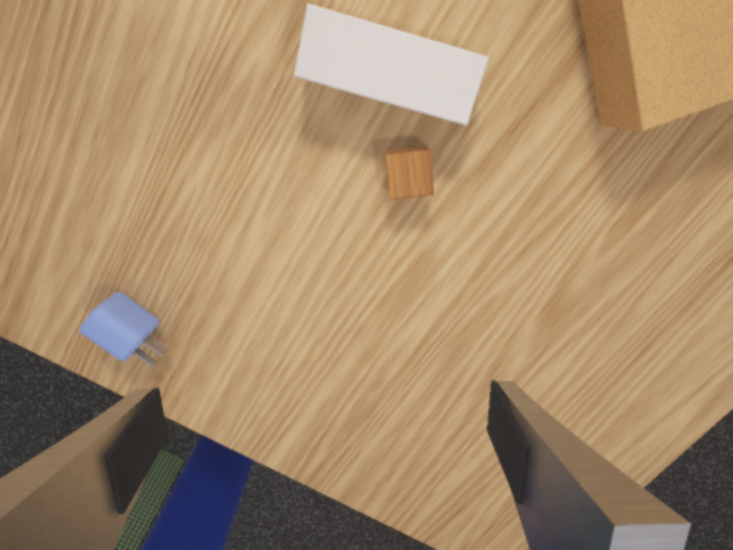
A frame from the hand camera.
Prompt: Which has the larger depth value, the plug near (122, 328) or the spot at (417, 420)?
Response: spot at (417, 420)

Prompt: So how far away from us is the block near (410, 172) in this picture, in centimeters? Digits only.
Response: 29.6

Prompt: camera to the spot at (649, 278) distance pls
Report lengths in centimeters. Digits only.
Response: 34.9

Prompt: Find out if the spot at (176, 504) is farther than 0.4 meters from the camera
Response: Yes

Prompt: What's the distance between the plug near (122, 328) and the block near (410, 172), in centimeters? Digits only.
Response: 23.2

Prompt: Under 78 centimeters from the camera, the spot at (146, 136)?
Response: Yes

